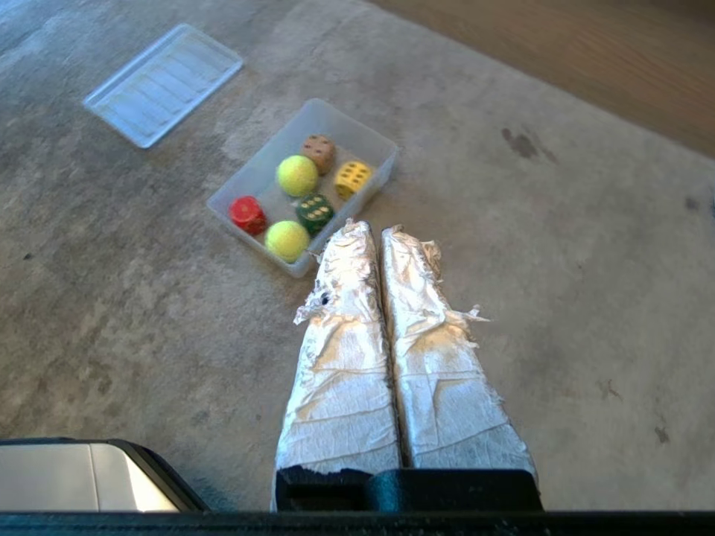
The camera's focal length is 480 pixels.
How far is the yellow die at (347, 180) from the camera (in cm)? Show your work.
True size ≈ 6.2 cm
Edges: (337, 191), (364, 164)
Size in the image = √((364 − 337)² + (191 − 164)²) = 38 px
Distance from the camera = focal length × true size ÷ size in the image = 480 × 6.2 ÷ 38 = 78.3 cm
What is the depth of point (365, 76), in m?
0.914
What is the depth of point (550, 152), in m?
0.824
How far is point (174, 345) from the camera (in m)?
0.722
